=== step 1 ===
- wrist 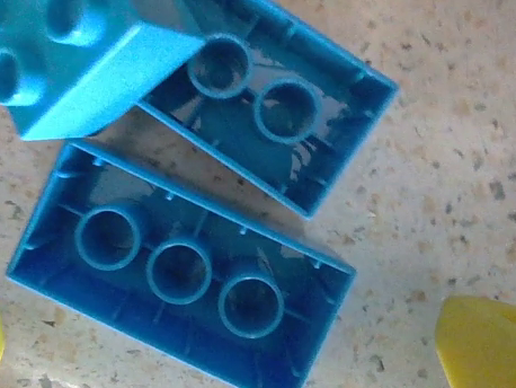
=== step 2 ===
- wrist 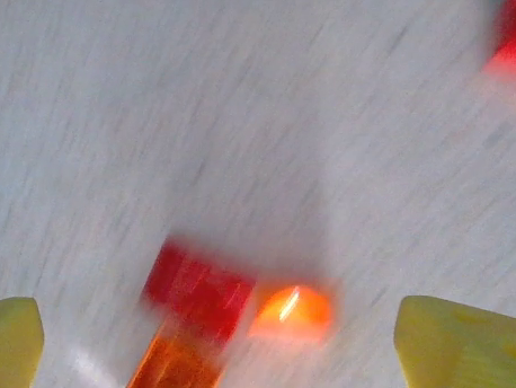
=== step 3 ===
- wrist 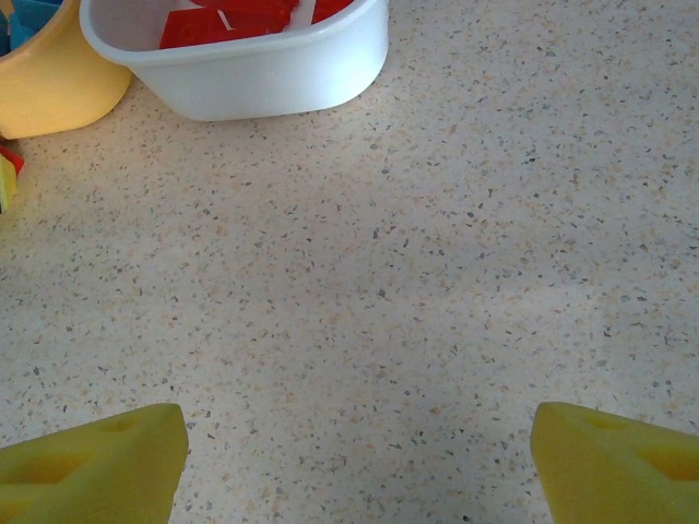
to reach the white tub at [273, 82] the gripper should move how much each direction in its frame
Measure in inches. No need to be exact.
I'd say 2 inches left, 2 inches up and 6 inches forward.
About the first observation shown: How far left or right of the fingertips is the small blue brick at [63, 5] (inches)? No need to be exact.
For the small blue brick at [63, 5]: 1 inch left.
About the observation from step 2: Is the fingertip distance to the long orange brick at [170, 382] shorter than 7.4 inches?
yes
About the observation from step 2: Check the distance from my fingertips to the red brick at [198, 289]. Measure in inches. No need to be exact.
Looks like 4 inches.
